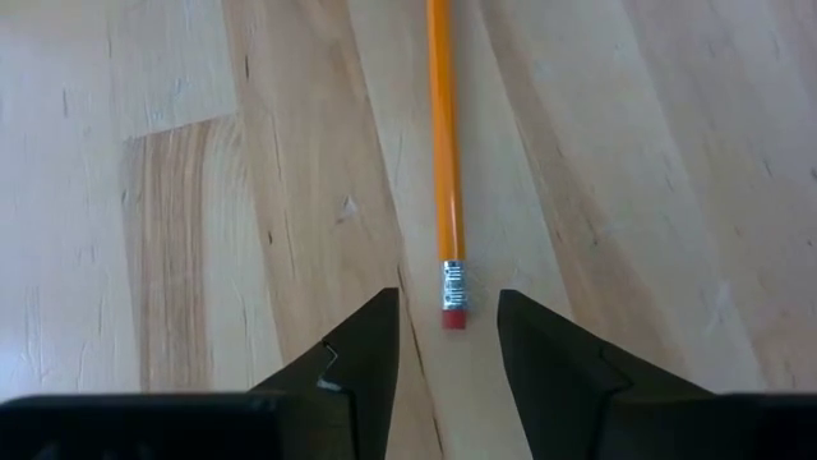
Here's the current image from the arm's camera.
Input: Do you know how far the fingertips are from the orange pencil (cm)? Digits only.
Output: 4.8
